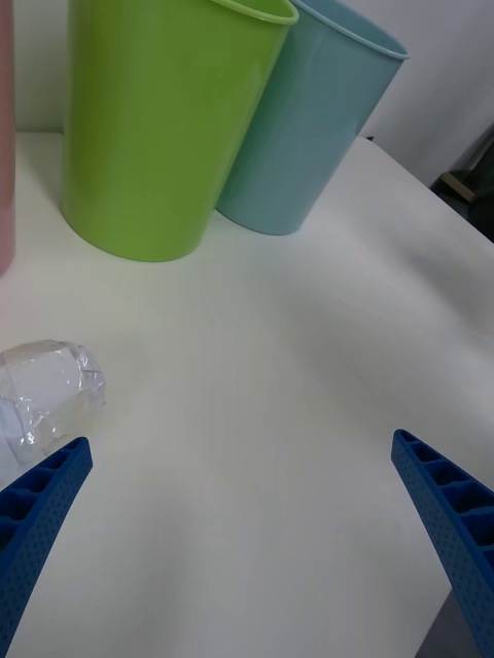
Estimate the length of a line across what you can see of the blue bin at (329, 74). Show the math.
Physical size ≈ 26.9 cm
Edge pixels: (229, 218), (359, 14)
Apparent size = √((359 - 229)² + (218 - 14)²) = 242 px
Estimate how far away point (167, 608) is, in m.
0.220
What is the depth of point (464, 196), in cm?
144.7
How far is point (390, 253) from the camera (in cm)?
60.7
